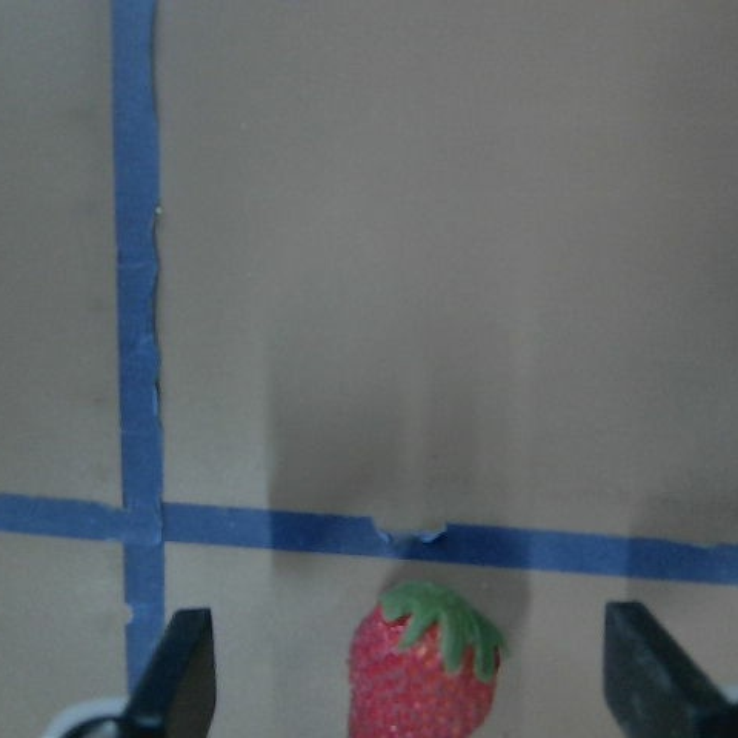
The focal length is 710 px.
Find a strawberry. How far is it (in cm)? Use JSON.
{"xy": [426, 652], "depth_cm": 14.0}
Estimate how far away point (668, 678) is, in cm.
12.0
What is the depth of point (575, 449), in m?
0.15
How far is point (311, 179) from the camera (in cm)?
14.9
